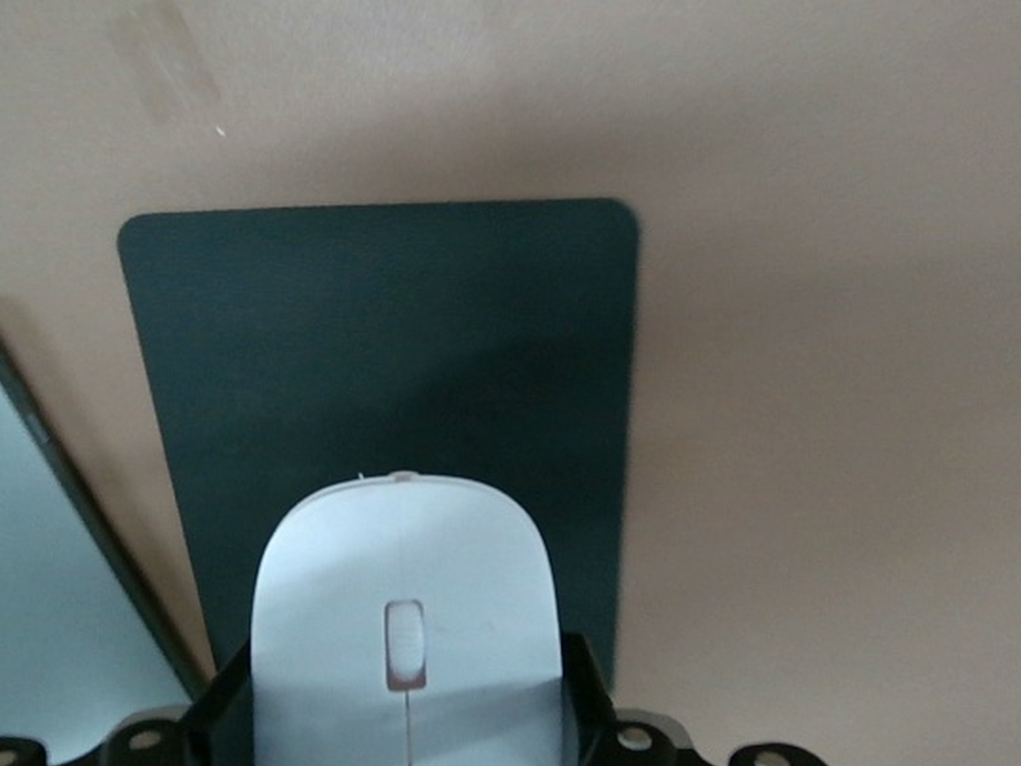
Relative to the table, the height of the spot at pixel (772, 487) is 0 millimeters.
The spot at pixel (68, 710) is 21 millimeters above the table.
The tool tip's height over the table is 100 millimeters.
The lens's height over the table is 222 millimeters.
